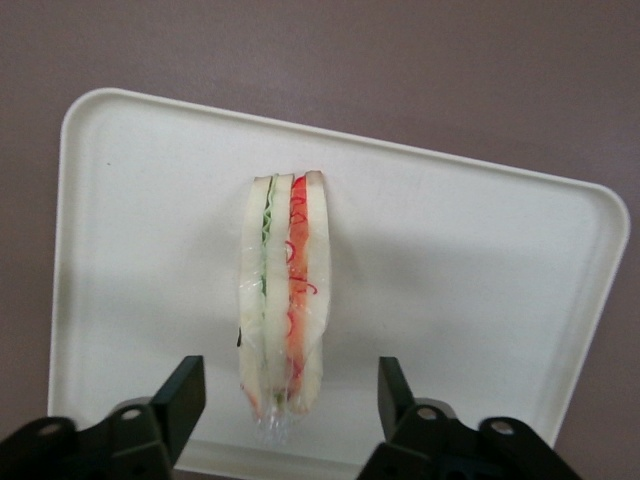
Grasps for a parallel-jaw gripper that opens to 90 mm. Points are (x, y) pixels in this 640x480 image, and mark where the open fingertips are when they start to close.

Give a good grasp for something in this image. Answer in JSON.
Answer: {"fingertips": [[219, 295], [350, 290]]}

